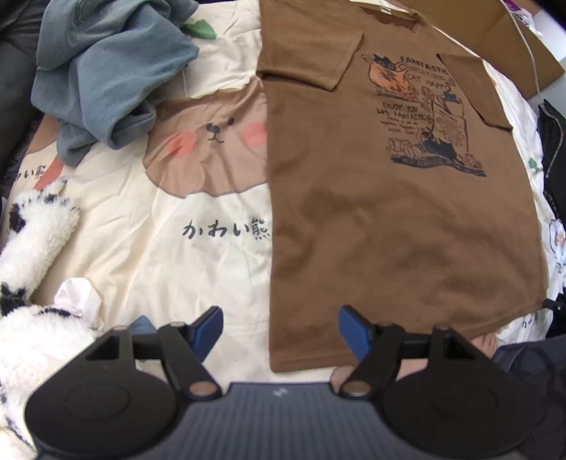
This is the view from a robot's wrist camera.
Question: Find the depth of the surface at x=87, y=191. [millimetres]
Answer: 243

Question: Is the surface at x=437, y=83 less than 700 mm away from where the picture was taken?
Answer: yes

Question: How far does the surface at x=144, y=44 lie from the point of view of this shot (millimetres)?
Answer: 205

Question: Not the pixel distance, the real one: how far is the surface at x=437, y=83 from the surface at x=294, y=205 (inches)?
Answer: 14.5

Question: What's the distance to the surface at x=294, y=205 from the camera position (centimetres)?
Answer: 27.5

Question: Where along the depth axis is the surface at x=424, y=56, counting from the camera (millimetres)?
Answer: 351

